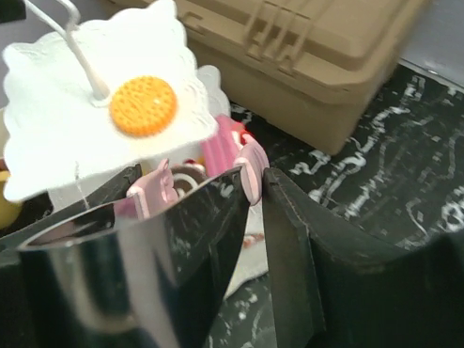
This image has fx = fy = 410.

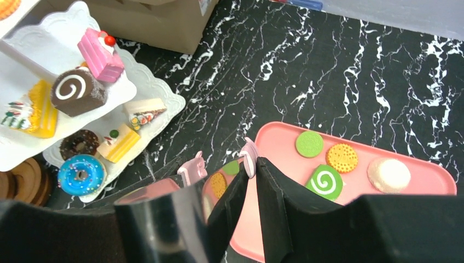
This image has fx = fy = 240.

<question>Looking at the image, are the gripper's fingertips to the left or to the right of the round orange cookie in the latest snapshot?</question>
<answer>Left</answer>
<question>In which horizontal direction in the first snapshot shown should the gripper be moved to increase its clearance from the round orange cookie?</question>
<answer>Right</answer>
